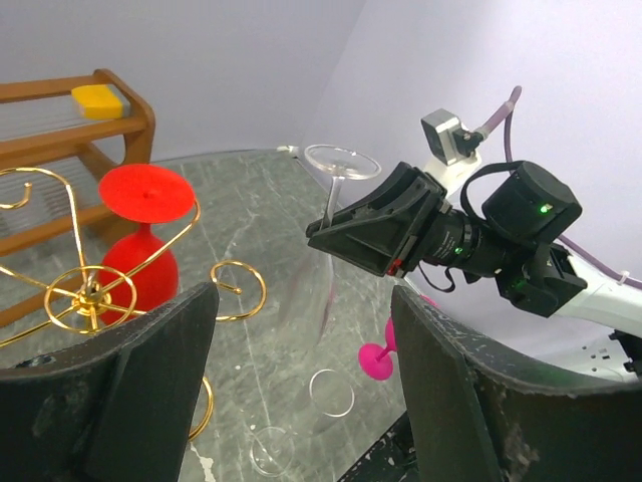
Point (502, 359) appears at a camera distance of 0.082 m.
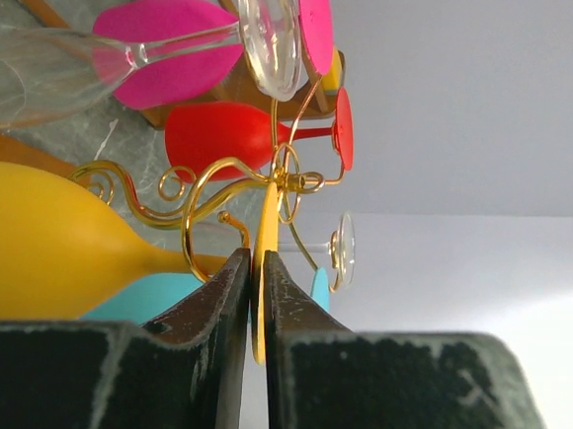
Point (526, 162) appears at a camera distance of 0.855 m.
